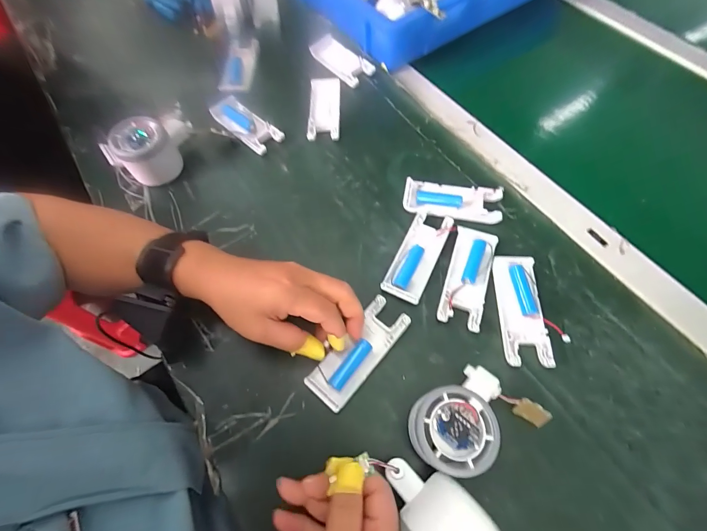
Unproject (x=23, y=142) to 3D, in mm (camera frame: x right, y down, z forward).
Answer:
(-661, -247, 676)

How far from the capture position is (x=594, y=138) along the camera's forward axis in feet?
2.877

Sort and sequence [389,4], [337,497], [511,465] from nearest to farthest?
[337,497]
[511,465]
[389,4]

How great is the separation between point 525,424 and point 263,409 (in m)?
0.225

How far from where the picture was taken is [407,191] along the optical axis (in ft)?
1.252

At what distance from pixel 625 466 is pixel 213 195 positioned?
18.53 inches

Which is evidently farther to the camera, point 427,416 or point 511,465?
point 511,465

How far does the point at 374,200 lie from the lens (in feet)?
1.274

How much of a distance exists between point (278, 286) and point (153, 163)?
0.228 m

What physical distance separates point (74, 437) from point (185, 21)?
1.940 ft

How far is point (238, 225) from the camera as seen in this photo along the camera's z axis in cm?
37.7

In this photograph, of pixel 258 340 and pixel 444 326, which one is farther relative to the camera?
pixel 444 326

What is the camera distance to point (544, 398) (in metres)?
0.297

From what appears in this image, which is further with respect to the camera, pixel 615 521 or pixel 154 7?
pixel 154 7

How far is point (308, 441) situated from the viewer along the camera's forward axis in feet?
0.941

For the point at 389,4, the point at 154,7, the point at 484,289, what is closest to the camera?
the point at 484,289

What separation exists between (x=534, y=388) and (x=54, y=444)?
1.181 feet

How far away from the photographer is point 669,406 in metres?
0.291

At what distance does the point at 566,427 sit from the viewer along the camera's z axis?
0.286 m

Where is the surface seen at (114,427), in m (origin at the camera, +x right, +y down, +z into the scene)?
(-0.177, 0.119, 0.249)

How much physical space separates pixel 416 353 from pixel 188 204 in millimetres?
304

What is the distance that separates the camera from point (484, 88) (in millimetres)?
803

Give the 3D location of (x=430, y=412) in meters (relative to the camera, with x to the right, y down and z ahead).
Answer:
(0.057, 0.108, 0.249)
